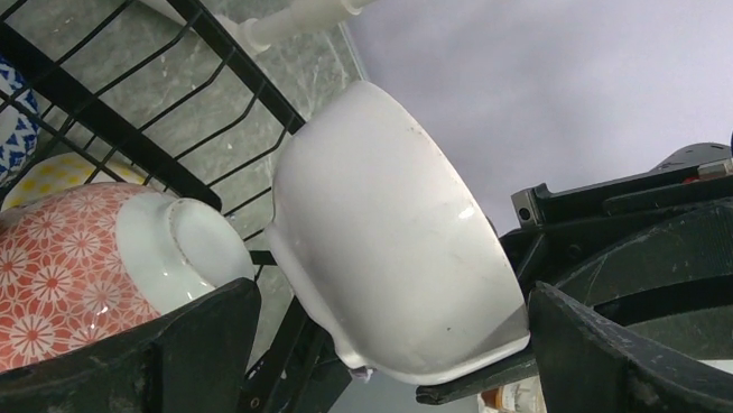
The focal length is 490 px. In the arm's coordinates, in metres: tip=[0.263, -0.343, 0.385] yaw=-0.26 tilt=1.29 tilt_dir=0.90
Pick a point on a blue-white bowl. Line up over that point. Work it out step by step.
Blue-white bowl: pixel (11, 128)
Where the gripper would land: (391, 288)
Gap right in the picture ~ -0.031 m
Gap up in the picture ~ 0.111 m
Picture right, in the arm's axes = (cos(yaw), sin(yaw)) = (cos(-0.26), sin(-0.26)) = (0.966, -0.257)
Picture up, in the arm's axes = (-sin(yaw), cos(yaw)) = (0.257, 0.966)
Move = gap right * picture right + gap up * picture up = -0.031 * (0.966, -0.257) + 0.111 * (0.257, 0.966) = (-0.001, 0.115) m
Target = tip + move = (0.263, -0.343) + (-0.001, 0.115) = (0.262, -0.228) m
Length of the move = sqrt((-0.001)**2 + 0.115**2) = 0.115 m
Lined up before the move (within 0.02 m)? 0.115 >= 0.02, so no
